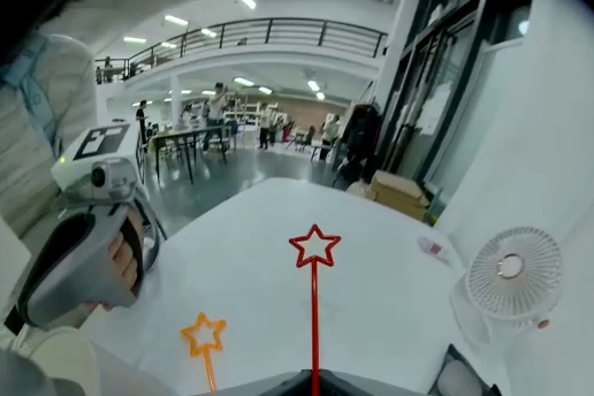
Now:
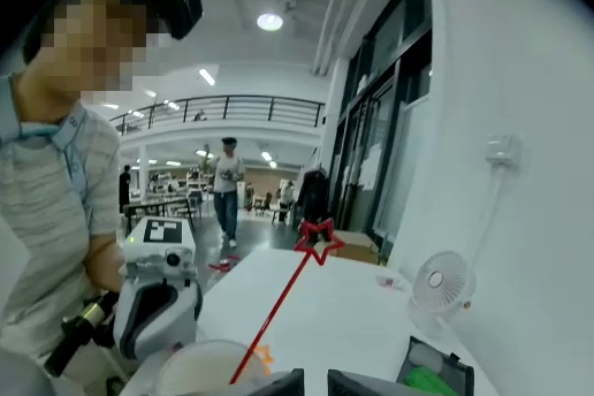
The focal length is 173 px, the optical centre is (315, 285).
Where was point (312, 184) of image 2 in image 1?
[361, 119]
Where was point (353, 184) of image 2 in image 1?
[410, 126]
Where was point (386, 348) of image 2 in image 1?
[409, 354]
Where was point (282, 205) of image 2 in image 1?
[325, 141]
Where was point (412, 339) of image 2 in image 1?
[451, 349]
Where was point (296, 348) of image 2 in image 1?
[266, 328]
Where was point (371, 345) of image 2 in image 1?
[388, 345]
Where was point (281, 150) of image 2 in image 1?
[331, 80]
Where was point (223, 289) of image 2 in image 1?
[204, 223]
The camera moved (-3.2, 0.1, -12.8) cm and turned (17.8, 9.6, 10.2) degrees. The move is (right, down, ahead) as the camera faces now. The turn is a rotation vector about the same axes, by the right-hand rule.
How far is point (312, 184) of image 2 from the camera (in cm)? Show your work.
Same point in image 1: (361, 119)
Lens distortion: too large to triangulate
Estimated depth ≈ 273.1 cm
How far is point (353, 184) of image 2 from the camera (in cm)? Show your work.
Same point in image 1: (410, 126)
Lens distortion: too large to triangulate
Estimated depth ≈ 204.4 cm
